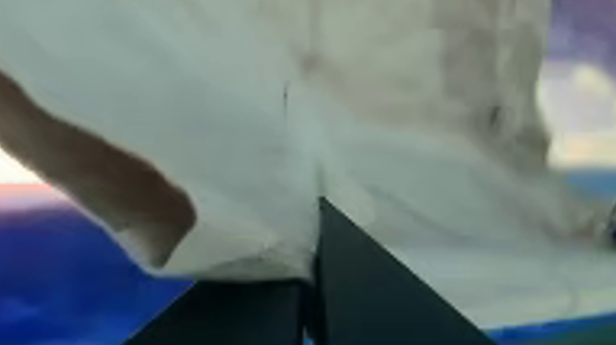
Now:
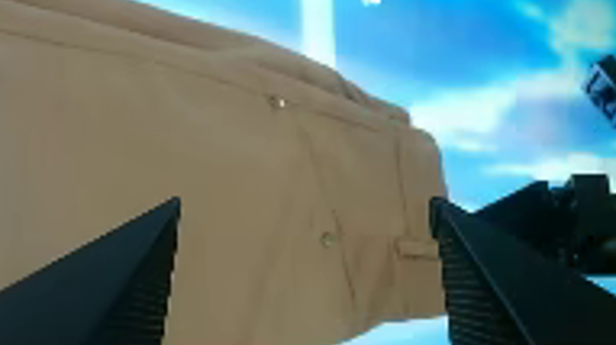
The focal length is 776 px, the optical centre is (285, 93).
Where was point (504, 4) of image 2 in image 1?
out of view
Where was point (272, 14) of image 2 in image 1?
out of view
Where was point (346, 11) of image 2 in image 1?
out of view
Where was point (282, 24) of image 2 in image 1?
out of view
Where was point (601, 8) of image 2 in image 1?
out of view
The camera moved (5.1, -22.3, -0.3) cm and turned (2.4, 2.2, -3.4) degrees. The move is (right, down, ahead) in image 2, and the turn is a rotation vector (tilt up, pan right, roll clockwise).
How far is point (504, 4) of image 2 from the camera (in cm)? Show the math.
Same point in image 1: out of view, so can't triangulate
Depth ≈ 73.8 cm
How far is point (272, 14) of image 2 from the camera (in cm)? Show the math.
Same point in image 1: out of view, so can't triangulate
Depth ≈ 53.9 cm
